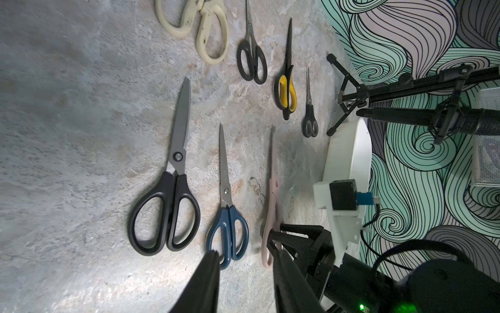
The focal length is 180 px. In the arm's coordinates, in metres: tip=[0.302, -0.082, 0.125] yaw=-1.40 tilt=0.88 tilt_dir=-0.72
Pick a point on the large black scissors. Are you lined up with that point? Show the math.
Large black scissors: pixel (170, 189)
Spot straight below the gripper: (172, 217)
Gap right in the picture ≈ -0.001 m
Gap up in the picture ≈ 0.025 m
Picture right, in the arm's axes = (cos(yaw), sin(yaw)) = (cos(-1.40), sin(-1.40)) = (0.170, -0.985)
Picture up, in the arm's axes = (-sin(yaw), cos(yaw)) = (0.985, 0.170)
Move = gap right * picture right + gap up * picture up = -0.001 * (0.170, -0.985) + 0.025 * (0.985, 0.170) = (0.024, 0.005) m
Target = tip + move = (0.302, -0.082) + (0.024, 0.005) = (0.326, -0.077) m
Distance to move = sqrt(0.024^2 + 0.005^2) = 0.025 m
Lined up (within 0.02 m)? 0.025 >= 0.02, so no
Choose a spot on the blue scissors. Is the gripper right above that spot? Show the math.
Blue scissors: pixel (228, 215)
Spot straight below the gripper: (172, 217)
Gap right in the picture ≈ 0.073 m
Gap up in the picture ≈ -0.013 m
Picture right, in the arm's axes = (cos(yaw), sin(yaw)) = (cos(-1.40), sin(-1.40)) = (0.170, -0.985)
Picture up, in the arm's axes = (-sin(yaw), cos(yaw)) = (0.985, 0.170)
Move = gap right * picture right + gap up * picture up = 0.073 * (0.170, -0.985) + (-0.013) * (0.985, 0.170) = (0.000, -0.074) m
Target = tip + move = (0.302, -0.082) + (0.000, -0.074) = (0.302, -0.156) m
Distance to move = sqrt(0.000^2 + (-0.074)^2) = 0.074 m
Lined up (within 0.02 m)? 0.074 >= 0.02, so no
